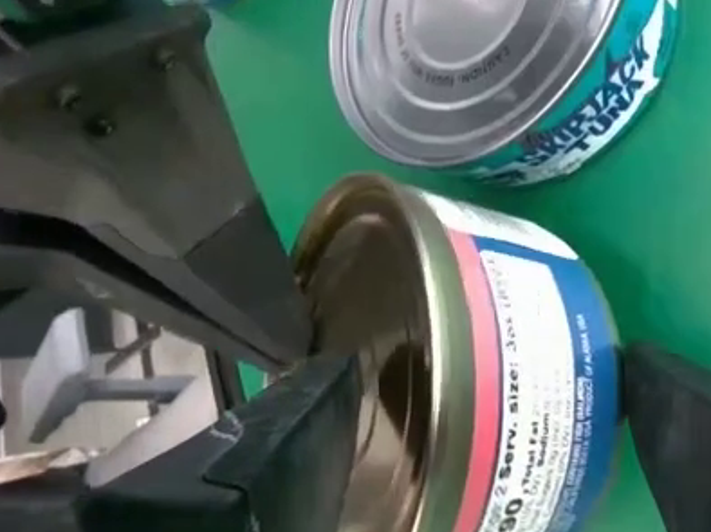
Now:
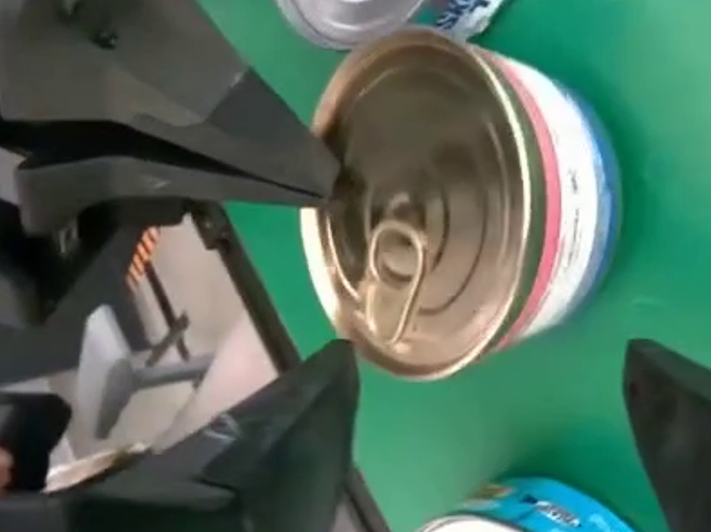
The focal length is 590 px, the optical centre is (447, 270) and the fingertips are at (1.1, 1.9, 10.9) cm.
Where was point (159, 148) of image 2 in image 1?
[116, 261]
